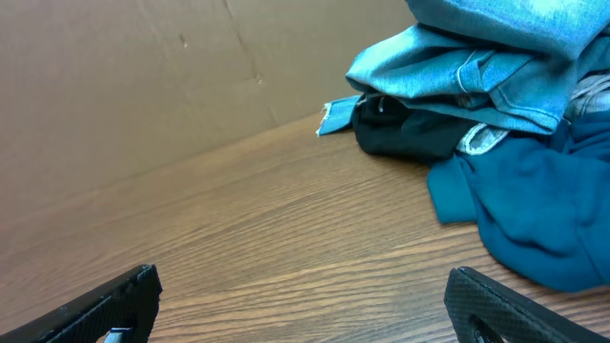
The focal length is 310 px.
[request] Please tell me the depth of the jeans at (x=477, y=57) as seen from the camera.
[reply] About 28.8 cm
[request] Would the jaws have to travel up or down in the wrist-cam image to be aimed directly at the jeans at (x=477, y=57)?
[reply] Up
[request] Give me the side offset to the jeans at (x=477, y=57), measured from the fingertips.
[reply] Right: 16.3 cm
